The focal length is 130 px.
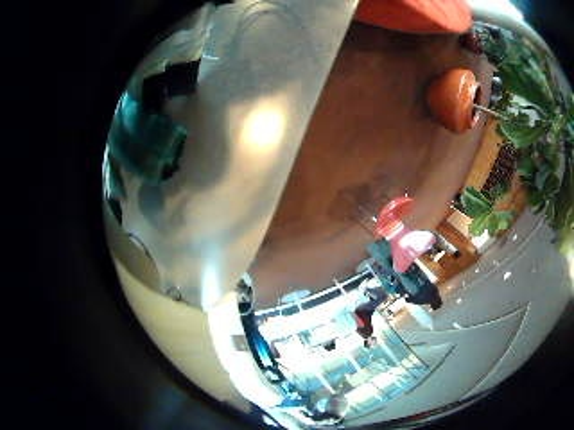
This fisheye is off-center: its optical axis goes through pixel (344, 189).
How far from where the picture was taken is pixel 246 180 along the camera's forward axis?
2.89 inches

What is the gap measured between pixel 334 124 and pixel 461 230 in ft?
26.877

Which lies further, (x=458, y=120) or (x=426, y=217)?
(x=426, y=217)

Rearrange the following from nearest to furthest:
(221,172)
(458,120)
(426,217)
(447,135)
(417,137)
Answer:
(221,172)
(458,120)
(417,137)
(447,135)
(426,217)

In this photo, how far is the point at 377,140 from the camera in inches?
43.67

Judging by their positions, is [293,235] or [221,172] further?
[293,235]

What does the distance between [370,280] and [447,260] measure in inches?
211.03

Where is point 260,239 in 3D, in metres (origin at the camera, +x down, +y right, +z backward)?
(0.044, -0.074, -0.102)

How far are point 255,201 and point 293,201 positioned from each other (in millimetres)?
999

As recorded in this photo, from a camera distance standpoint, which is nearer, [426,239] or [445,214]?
[426,239]

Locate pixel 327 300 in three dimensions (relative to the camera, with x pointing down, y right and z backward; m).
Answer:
(2.480, -0.389, -2.462)

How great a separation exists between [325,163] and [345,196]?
0.415 metres

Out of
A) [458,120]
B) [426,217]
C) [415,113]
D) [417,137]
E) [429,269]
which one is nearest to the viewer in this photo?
[458,120]

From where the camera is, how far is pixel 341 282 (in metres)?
2.827

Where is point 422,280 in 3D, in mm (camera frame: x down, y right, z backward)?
(1383, 1180, -1613)

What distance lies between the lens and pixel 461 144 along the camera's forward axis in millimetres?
2291

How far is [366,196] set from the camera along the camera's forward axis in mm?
1450

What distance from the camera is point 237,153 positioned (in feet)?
0.206

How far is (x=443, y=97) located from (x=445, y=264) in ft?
24.964

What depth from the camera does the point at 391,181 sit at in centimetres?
155.9

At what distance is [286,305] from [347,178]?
2953 mm

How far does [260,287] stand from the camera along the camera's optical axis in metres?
1.447

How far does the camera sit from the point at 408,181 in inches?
69.61
